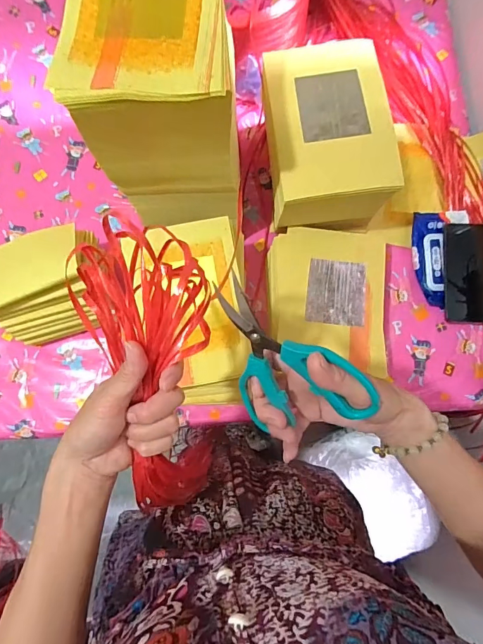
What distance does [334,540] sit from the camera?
0.416 metres

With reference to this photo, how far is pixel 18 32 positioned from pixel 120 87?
609 millimetres

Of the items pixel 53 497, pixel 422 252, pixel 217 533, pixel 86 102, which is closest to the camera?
pixel 53 497

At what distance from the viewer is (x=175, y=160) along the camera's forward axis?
1.600ft

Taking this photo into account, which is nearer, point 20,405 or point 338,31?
point 20,405

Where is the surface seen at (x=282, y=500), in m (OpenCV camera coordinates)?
(0.048, 0.209, 0.461)

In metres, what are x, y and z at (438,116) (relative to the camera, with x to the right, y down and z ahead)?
(0.352, -0.366, 0.702)

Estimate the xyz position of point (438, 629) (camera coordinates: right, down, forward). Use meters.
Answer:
(0.104, 0.162, 0.206)

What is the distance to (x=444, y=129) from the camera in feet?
2.278

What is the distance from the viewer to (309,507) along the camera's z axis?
1.498ft

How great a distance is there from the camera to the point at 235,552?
12.91 inches

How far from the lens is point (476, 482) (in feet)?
1.092

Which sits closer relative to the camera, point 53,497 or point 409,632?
point 409,632

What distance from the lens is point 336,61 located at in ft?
1.802

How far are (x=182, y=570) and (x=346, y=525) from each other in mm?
217

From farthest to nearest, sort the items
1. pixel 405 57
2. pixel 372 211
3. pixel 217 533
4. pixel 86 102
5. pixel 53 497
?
pixel 405 57 → pixel 372 211 → pixel 217 533 → pixel 86 102 → pixel 53 497

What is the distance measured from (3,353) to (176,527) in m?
0.422

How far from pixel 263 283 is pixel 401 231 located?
259mm

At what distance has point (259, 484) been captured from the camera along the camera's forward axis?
1.642 feet

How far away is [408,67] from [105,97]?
0.643 metres

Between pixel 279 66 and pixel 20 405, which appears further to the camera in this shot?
pixel 20 405

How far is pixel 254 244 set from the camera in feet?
2.291

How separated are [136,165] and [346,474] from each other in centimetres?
69.6
